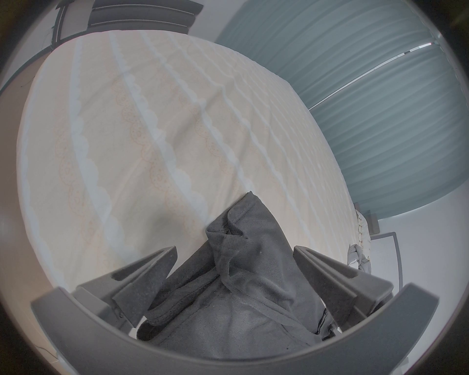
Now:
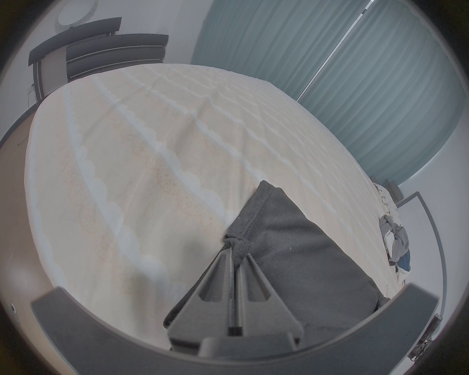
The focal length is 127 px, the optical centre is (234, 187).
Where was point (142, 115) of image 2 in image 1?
[148, 93]
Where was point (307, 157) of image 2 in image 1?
[299, 174]
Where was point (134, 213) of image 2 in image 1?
[123, 204]
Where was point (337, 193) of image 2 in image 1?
[317, 215]
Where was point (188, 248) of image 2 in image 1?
[167, 245]
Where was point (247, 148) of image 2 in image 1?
[245, 154]
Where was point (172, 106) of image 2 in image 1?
[181, 89]
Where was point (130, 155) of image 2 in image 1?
[127, 140]
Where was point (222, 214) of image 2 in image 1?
[204, 219]
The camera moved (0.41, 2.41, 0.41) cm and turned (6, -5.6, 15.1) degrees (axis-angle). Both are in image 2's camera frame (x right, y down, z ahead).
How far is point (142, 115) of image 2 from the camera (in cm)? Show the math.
Match in image 1: (148, 93)
Lens distortion: too large to triangulate
Depth by eye ≈ 13.6 cm
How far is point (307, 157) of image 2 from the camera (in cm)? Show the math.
Match in image 1: (299, 174)
Lens distortion: too large to triangulate
Depth by eye ≈ 27.5 cm
